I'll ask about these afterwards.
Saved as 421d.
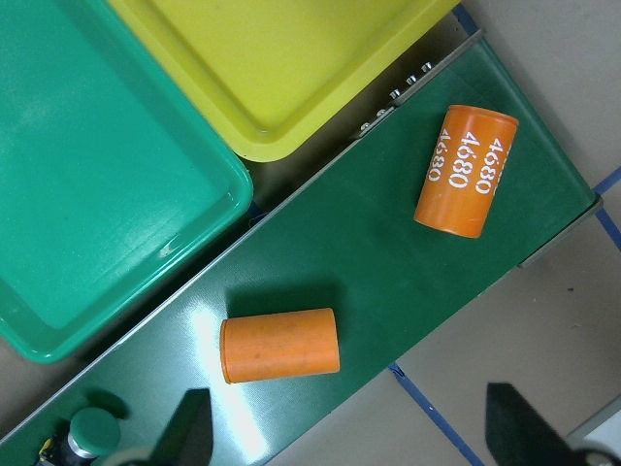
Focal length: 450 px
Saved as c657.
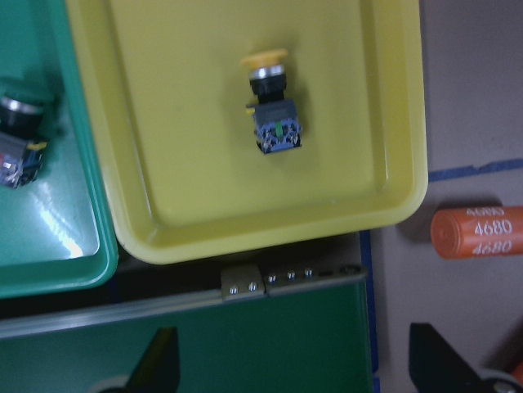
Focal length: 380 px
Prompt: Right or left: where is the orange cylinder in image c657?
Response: right

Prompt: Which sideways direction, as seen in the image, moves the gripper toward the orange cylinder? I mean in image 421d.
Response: right

